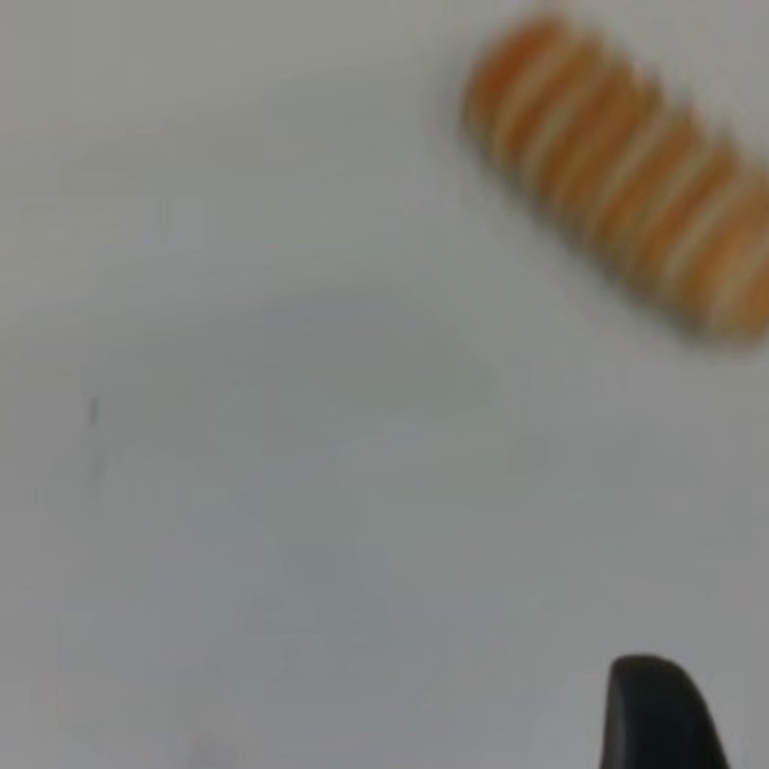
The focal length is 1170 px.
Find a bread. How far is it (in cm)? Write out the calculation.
Location: (645, 178)
Opposite edges: (584, 250), (693, 107)
Size in the image = √((693 − 584)² + (250 − 107)²) = 180 px
Real size ≈ 6.0 cm
Depth = focal length × real size ÷ size in the image = 1170 × 6.0 ÷ 180 = 39.0 cm
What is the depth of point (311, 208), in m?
0.44
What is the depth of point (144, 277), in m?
0.43
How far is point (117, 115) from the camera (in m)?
0.45
